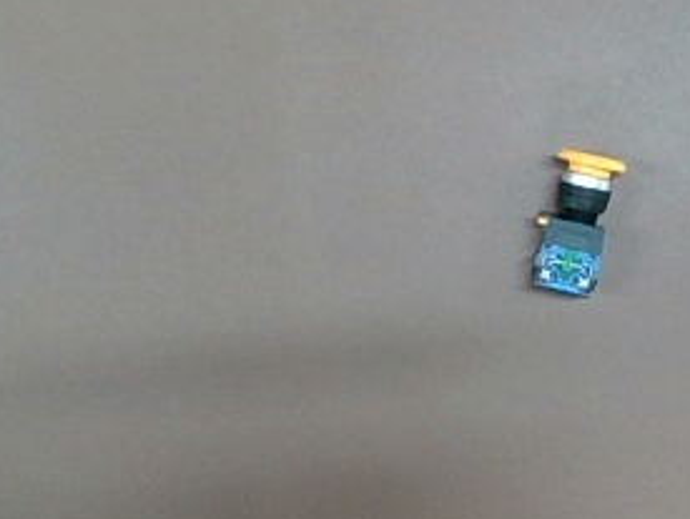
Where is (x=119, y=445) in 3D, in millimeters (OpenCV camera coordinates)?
(-138, 116, 612)

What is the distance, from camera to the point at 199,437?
0.60 m

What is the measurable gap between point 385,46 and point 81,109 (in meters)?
0.18

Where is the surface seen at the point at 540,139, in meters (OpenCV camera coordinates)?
(0.113, -0.069, 0.557)

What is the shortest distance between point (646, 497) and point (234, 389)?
0.844 ft

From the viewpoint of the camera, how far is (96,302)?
0.61 metres

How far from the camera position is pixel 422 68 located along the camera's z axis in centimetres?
56.7

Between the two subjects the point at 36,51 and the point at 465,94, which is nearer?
the point at 465,94

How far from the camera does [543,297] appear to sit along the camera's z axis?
561 millimetres

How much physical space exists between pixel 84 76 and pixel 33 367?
17.8cm

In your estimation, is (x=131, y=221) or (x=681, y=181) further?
(x=131, y=221)

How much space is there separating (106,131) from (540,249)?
26.4 centimetres

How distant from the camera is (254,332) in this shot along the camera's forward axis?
593mm

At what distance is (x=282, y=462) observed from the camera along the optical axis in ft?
1.95

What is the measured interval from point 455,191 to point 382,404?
13.4 centimetres

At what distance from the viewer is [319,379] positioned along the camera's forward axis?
23.13 inches

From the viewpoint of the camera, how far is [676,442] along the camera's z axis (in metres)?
0.55

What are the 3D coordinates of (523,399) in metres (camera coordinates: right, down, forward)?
(0.106, 0.084, 0.566)

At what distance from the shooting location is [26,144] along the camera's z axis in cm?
61.1

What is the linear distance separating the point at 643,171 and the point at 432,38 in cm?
14.2
